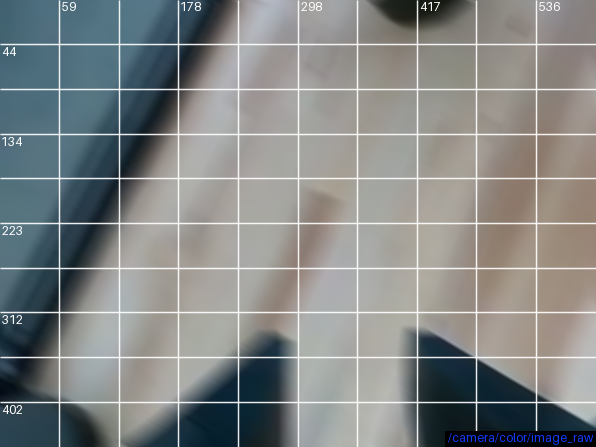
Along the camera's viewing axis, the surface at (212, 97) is 56.7cm out.
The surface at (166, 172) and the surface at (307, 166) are 15.0cm apart.
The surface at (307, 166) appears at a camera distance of 47.2cm.
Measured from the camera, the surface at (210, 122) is 55.3cm away.
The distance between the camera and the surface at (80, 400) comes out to 48.9cm.
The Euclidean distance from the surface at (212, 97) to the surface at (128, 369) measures 25.2cm.
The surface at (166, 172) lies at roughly 55.6cm from the camera.
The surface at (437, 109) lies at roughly 43.3cm from the camera.
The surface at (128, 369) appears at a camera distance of 47.7cm.
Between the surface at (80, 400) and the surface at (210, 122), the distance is 26.0cm.
